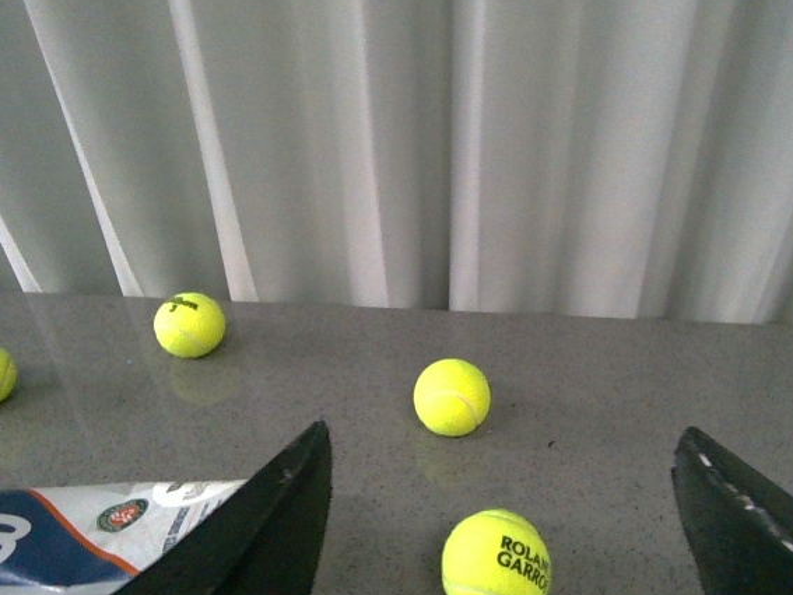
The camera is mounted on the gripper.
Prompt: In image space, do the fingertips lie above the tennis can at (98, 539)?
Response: yes

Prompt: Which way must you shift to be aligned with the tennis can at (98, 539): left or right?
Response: left

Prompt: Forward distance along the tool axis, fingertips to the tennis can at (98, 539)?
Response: approx. 6 inches

